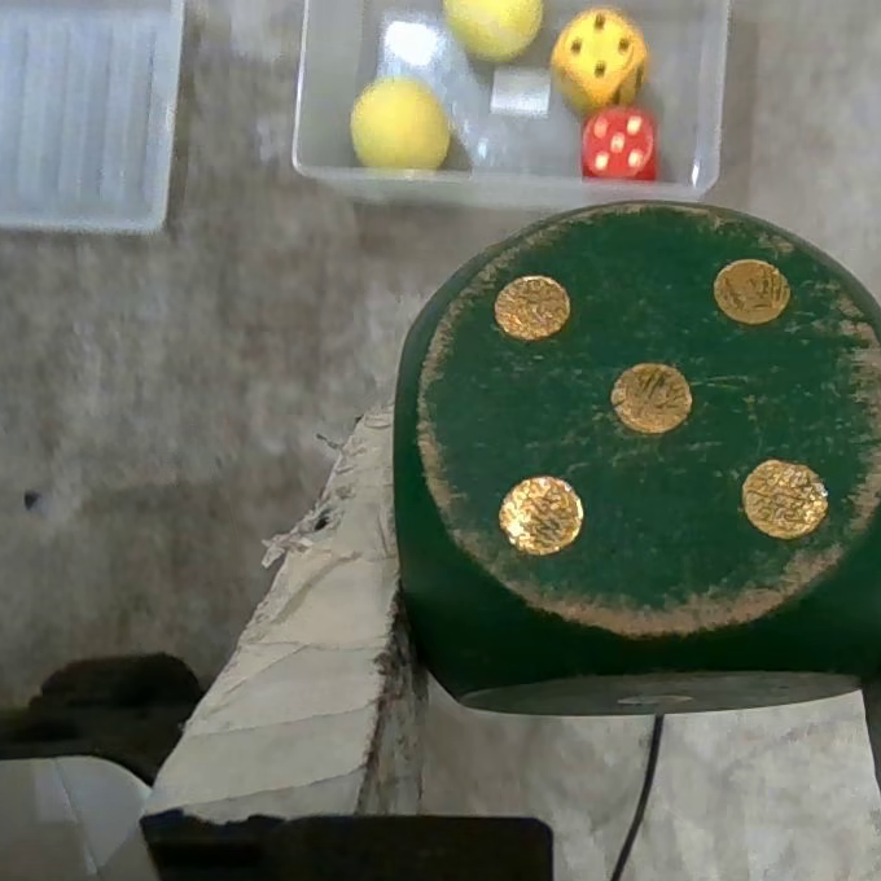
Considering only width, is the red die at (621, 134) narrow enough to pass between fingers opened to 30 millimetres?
no
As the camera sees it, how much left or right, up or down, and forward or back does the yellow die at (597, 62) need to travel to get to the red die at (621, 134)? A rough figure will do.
right: 15 millimetres / down: 47 millimetres / back: 3 millimetres
